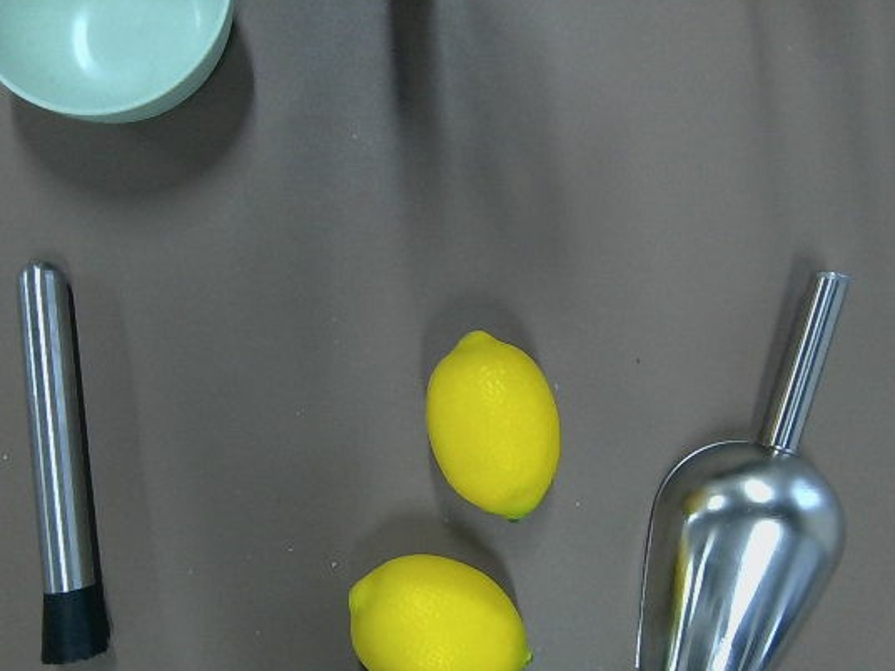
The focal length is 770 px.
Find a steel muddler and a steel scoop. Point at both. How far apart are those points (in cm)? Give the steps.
Steel muddler: pixel (57, 451), depth ≈ 40.0 cm
Steel scoop: pixel (740, 595), depth ≈ 38.3 cm
Offset in the image plane ≈ 35.4 cm
Depth offset = 40.0 - 38.3 = 1.7 cm
Straight-line distance = √(offset in the image plane² + depth offset²) = √(35.4² + 1.7²) = 35.4 cm
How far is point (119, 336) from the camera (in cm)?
42.1
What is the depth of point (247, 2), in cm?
43.0
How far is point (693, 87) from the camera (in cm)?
42.2
